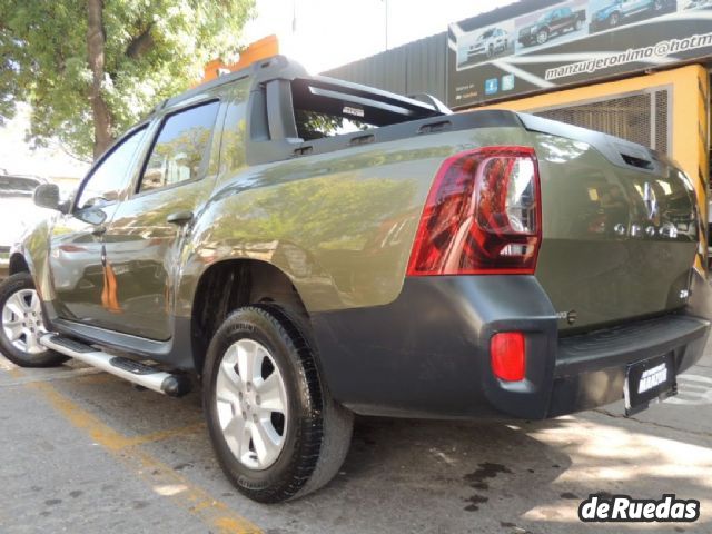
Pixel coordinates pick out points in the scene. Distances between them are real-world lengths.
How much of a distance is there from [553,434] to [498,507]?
1.05 meters

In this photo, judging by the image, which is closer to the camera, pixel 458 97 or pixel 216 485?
pixel 216 485

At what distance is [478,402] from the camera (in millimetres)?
1929

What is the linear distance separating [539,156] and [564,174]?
140 millimetres

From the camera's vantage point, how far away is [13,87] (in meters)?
13.4

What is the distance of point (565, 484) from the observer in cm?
272

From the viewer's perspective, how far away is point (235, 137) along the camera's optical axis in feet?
9.64

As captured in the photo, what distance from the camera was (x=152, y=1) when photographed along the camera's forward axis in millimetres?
10438

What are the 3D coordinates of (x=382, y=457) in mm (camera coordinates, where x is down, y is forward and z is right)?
(961, 3018, 132)

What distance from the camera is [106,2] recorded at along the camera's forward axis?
33.3 ft

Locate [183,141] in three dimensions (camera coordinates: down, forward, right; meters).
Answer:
(-0.70, 3.37, -0.97)

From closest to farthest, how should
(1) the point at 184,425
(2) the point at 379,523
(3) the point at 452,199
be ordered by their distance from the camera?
1. (3) the point at 452,199
2. (2) the point at 379,523
3. (1) the point at 184,425

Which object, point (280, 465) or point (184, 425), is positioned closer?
point (280, 465)

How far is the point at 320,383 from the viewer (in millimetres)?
2334

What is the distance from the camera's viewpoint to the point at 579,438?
10.9ft

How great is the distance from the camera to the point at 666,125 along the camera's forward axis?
27.4ft

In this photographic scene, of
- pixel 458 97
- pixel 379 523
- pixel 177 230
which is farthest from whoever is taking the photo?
pixel 458 97

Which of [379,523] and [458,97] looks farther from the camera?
[458,97]

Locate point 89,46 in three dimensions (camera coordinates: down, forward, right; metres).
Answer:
(-3.74, 10.14, -4.51)

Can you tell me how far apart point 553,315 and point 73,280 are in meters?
3.27

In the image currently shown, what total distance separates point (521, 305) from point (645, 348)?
0.69 m

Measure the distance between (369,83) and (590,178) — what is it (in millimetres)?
10878

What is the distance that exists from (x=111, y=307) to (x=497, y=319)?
257cm
